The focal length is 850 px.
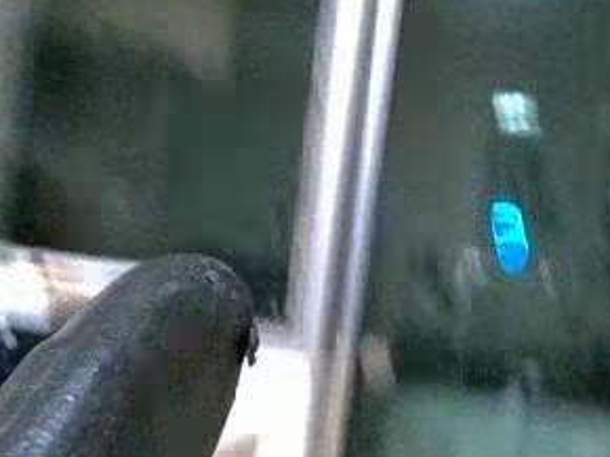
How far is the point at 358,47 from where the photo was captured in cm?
120.5

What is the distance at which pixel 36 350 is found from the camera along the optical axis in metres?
0.078

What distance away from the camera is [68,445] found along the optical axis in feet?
0.219

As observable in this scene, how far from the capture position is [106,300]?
3.37 inches

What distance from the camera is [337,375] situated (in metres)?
1.161

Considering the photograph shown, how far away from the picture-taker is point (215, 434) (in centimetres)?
10.0
